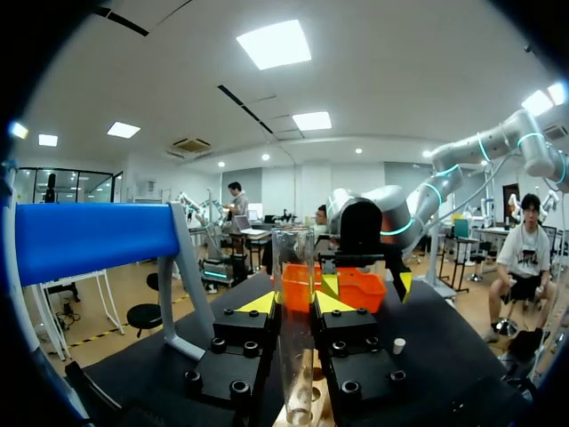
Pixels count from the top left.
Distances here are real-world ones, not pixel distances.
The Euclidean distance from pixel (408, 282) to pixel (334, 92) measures 8.7 ft.
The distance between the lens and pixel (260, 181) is 18.9 ft.
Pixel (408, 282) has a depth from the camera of 0.7 ft.
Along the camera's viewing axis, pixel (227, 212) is 10.6 ft out.
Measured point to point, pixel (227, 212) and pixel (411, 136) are 13.2 ft apart.
